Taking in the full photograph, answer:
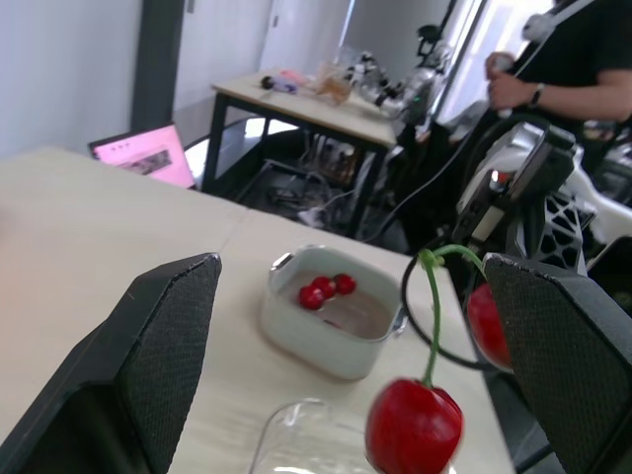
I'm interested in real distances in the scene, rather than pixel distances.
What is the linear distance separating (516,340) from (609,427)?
0.088 ft

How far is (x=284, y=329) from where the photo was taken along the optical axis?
41.7cm

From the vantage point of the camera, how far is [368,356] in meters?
0.407

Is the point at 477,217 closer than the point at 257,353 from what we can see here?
Yes

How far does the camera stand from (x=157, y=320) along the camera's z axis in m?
0.066

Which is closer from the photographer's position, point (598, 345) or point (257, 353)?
point (598, 345)

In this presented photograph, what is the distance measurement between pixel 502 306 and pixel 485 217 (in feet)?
0.327

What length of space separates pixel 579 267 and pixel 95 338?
0.198 metres

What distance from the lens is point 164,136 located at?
1.062 metres

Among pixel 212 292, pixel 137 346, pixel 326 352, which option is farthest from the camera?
pixel 326 352

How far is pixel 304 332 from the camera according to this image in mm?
406

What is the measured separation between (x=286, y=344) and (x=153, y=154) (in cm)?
79.0

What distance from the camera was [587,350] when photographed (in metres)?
0.065

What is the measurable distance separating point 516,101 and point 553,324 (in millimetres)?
1114

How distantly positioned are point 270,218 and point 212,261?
0.631 metres

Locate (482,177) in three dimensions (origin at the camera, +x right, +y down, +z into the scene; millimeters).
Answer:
(90, -32, 215)

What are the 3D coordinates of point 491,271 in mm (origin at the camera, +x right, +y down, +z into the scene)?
(45, 9, 101)

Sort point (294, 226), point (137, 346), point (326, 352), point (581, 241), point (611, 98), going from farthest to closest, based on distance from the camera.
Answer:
point (611, 98), point (294, 226), point (326, 352), point (581, 241), point (137, 346)

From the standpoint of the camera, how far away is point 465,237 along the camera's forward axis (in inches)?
7.53

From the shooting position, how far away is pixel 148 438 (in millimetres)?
64

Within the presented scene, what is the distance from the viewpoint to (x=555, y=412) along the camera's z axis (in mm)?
74

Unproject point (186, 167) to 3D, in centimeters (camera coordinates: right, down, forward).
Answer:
(-38.9, -20.0, 113.7)

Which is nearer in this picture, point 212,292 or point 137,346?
point 137,346
